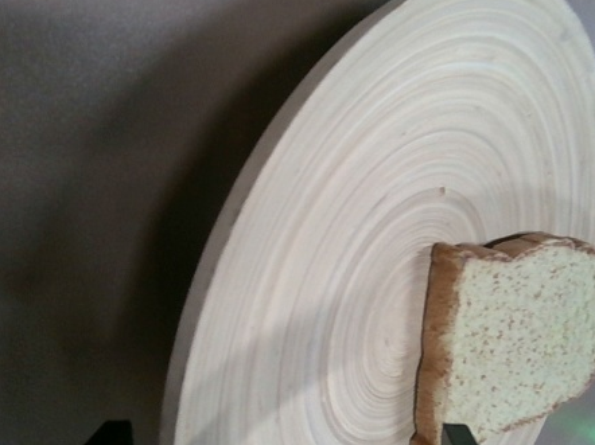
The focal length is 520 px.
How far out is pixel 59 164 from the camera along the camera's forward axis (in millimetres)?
141

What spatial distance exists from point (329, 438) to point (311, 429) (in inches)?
0.63

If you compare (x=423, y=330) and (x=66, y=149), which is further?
(x=423, y=330)

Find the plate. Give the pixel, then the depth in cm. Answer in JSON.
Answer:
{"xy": [423, 172], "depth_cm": 22.6}

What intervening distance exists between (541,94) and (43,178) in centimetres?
22.4

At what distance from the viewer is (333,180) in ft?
0.579

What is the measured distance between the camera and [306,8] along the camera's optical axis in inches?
7.43

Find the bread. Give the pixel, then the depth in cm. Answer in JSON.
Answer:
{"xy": [518, 324], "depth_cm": 27.5}

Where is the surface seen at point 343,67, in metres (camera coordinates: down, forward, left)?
(-0.044, 0.151, -0.013)

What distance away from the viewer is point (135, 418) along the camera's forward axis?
0.565 ft

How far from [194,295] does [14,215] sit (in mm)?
50

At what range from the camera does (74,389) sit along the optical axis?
0.508 feet

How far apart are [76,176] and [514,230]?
9.23 inches

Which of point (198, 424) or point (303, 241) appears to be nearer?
point (198, 424)

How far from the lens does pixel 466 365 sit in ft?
0.851

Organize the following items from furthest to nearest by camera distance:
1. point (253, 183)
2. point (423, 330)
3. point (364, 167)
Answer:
point (423, 330)
point (364, 167)
point (253, 183)

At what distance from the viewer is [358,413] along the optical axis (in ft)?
0.778

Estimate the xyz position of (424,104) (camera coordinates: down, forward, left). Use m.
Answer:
(-0.046, 0.203, -0.049)

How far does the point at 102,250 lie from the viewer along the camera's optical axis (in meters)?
0.153
